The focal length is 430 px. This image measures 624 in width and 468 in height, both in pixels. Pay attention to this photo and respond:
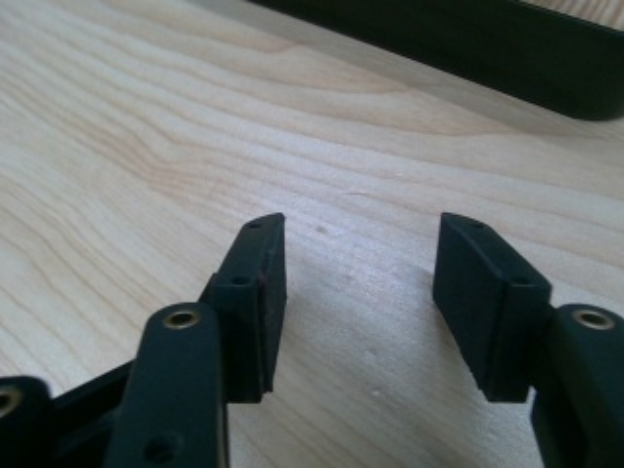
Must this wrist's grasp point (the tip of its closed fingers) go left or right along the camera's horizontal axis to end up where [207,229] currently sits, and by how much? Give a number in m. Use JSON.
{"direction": "left", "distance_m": 0.044}

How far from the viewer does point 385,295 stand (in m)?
0.111

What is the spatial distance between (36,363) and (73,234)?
0.039 metres

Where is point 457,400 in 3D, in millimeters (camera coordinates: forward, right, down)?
(97, 34, 39)

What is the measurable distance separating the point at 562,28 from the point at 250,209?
0.102 meters

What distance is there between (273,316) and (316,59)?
11.6 cm

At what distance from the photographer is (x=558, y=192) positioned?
4.76 inches

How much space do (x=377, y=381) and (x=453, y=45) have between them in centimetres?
11.1

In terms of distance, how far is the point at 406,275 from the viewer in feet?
0.372

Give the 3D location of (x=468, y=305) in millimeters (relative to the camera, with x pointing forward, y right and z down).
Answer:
(79, 30, 13)

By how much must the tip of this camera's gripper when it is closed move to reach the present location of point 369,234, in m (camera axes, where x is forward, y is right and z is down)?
(0.009, 0.004, -0.006)

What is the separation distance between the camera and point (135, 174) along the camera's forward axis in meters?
0.142

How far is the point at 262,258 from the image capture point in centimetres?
7.8

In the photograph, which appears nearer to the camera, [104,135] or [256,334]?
[256,334]

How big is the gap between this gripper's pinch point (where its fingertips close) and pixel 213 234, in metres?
0.045

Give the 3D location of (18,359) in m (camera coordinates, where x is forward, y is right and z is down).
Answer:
(0.114, -0.077, 0.033)

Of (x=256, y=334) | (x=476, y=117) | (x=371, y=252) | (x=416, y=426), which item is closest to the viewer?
(x=256, y=334)

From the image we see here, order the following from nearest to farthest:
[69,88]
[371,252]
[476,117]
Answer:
[371,252], [476,117], [69,88]

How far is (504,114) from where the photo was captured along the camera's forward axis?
138mm

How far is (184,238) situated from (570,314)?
10.1 centimetres

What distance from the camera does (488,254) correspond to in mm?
75

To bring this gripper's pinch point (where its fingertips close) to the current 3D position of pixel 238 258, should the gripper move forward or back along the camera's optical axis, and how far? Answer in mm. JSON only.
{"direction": "back", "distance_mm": 33}

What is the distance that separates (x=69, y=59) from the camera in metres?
0.179

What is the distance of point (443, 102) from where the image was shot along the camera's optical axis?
14.3 centimetres

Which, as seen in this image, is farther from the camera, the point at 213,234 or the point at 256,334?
the point at 213,234

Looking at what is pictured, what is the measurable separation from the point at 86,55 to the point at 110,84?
2.5 cm
